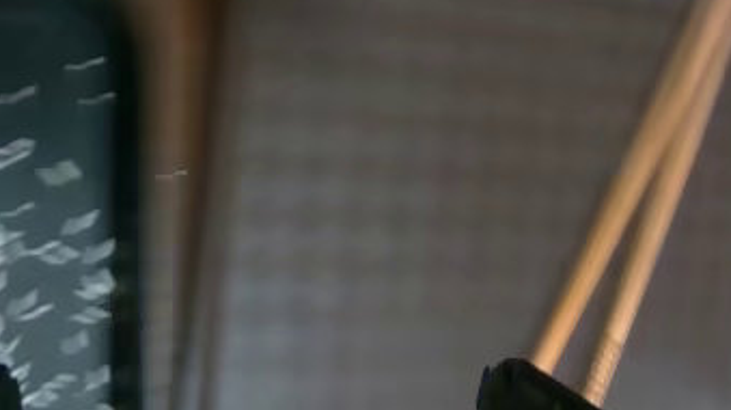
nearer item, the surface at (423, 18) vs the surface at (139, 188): the surface at (139, 188)
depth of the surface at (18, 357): 21 centimeters
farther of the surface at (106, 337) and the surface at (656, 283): the surface at (656, 283)
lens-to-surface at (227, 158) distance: 23 centimeters
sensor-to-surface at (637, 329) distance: 33 centimeters
